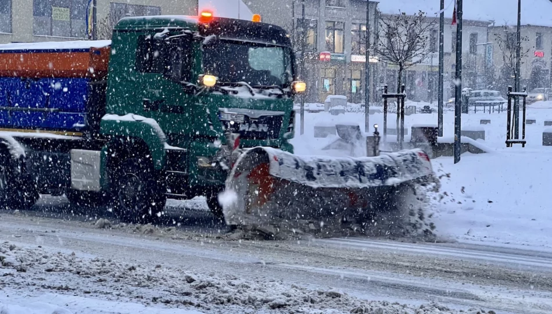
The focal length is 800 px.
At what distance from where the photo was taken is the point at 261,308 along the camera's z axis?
5.91 meters

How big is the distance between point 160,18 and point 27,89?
2625 mm

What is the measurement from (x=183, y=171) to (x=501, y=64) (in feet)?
217

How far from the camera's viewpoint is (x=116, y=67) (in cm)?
1097

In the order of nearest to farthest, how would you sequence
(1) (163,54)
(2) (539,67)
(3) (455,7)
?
(1) (163,54) < (3) (455,7) < (2) (539,67)

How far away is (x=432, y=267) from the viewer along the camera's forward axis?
7.91 metres

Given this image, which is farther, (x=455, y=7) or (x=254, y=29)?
(x=455, y=7)

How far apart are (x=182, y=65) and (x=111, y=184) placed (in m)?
2.10

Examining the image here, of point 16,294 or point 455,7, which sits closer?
point 16,294

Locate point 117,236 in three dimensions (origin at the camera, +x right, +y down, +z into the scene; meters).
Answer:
(-1.95, 0.98, 9.88)

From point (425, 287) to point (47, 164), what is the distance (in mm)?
6972

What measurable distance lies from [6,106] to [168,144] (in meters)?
3.30

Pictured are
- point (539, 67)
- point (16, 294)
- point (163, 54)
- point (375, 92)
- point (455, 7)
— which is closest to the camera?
point (16, 294)

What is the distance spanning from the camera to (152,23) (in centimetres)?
1077

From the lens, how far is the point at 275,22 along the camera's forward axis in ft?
179

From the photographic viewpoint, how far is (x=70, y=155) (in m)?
11.5

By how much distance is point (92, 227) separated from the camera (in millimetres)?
10750

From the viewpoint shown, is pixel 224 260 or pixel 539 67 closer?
pixel 224 260

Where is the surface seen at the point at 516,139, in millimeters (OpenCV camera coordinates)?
(6479, -477, 21609)

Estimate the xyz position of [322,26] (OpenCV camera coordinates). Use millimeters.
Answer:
(3587, -10002, 61594)

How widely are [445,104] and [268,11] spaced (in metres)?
14.7

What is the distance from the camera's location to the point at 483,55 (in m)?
71.8

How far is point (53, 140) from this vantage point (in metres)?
11.7
